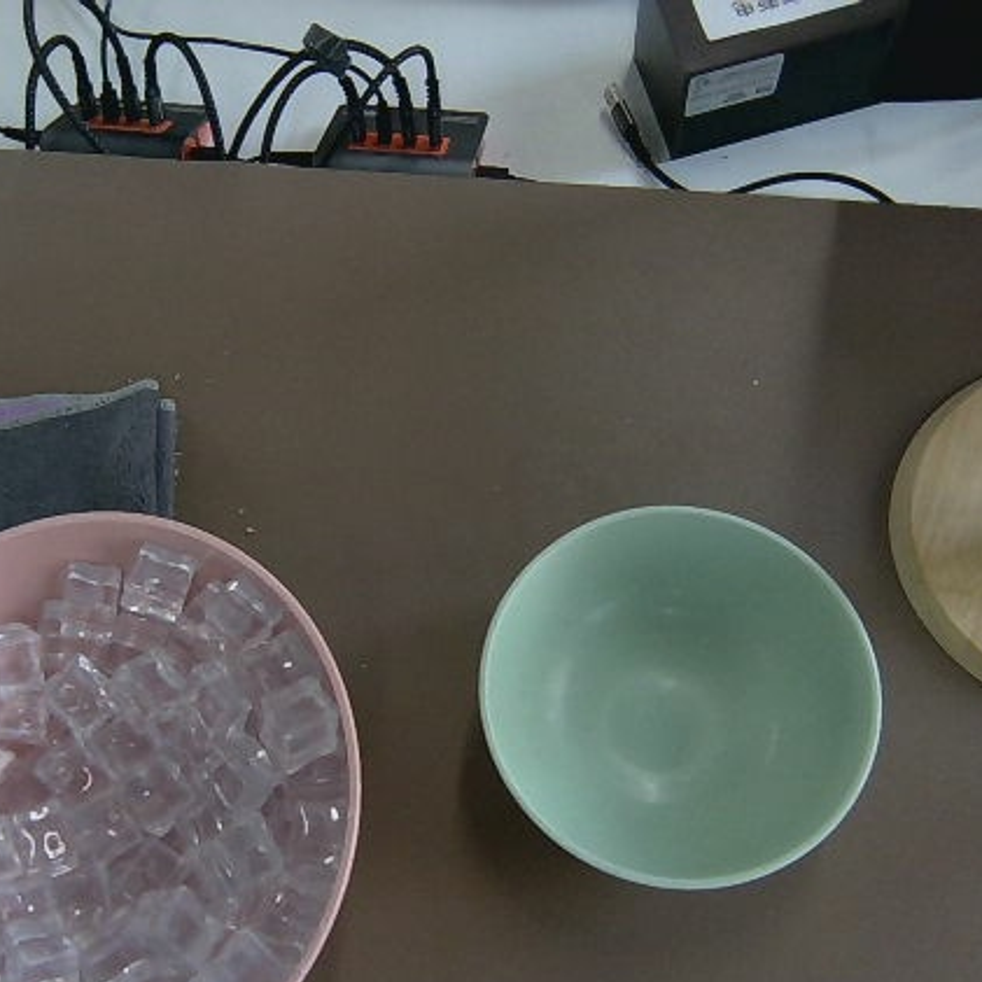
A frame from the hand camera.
With the gripper fingers opening to 8.6 cm, is the pale-green bowl located at (682, 686) too wide to fit between them?
=> Yes.
Without touching the camera, which way should the pale-green bowl located at (682, 686) be moved sideways so that it's centred horizontally in the frame?
=> Left.
